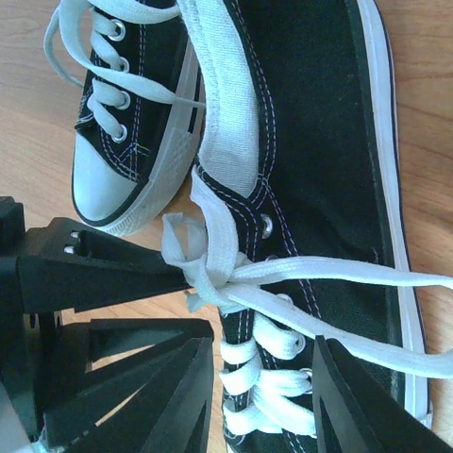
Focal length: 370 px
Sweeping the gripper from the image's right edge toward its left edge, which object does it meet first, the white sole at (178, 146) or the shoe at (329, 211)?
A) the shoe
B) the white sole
A
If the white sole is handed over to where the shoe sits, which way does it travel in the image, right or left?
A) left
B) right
B
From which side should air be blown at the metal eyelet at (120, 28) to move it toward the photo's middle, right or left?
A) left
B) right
A
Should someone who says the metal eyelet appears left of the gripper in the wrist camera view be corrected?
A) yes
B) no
B
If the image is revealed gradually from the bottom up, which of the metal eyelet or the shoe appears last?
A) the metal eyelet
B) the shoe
A
